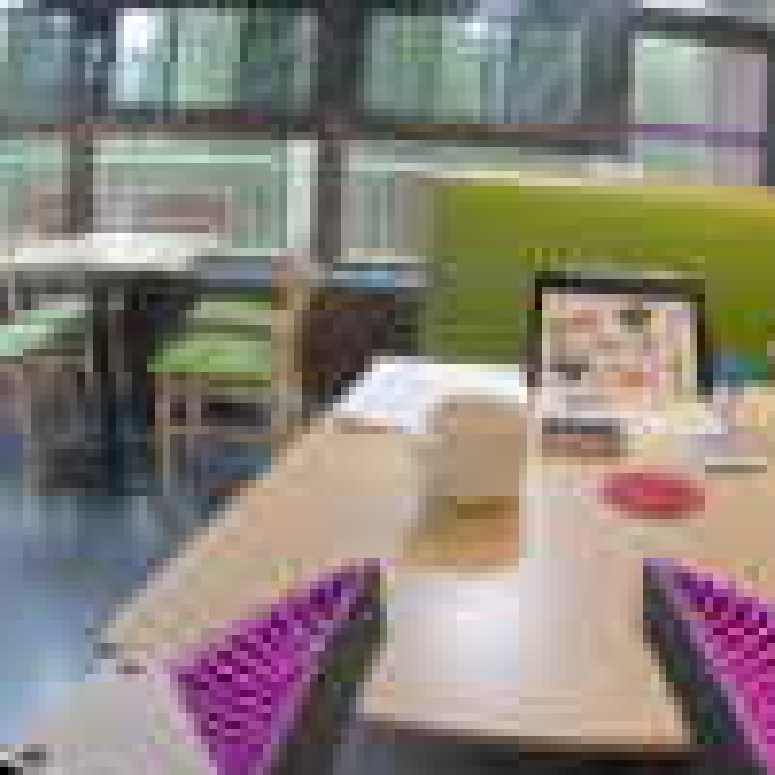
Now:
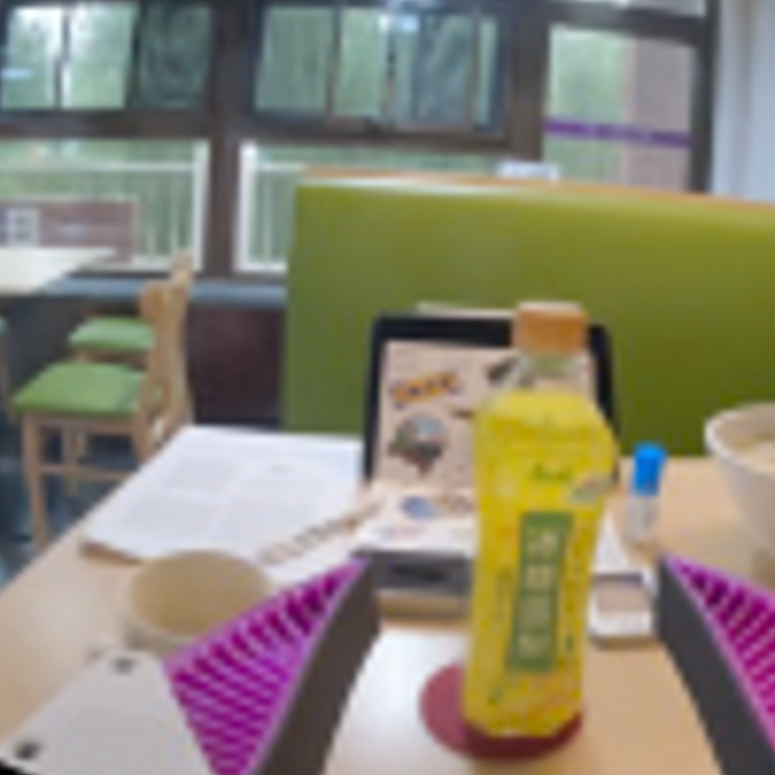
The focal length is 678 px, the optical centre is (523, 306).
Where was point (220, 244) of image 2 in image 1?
[329, 233]
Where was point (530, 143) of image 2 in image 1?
[617, 143]
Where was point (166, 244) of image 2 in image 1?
[264, 234]
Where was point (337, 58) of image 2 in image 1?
[437, 62]
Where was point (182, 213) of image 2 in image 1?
[280, 205]
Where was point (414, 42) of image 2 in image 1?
[508, 48]
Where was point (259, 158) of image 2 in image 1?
[362, 156]
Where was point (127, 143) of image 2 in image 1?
[234, 139]
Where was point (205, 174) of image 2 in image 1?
[312, 169]
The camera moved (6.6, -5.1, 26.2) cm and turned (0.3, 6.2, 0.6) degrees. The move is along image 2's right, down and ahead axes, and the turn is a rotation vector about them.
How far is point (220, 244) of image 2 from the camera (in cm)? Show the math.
Match in image 1: (329, 233)
Lens distortion: too large to triangulate
Depth ≈ 291.8 cm
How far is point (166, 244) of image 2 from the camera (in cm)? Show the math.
Match in image 1: (264, 234)
Lens distortion: too large to triangulate
Depth ≈ 286.1 cm
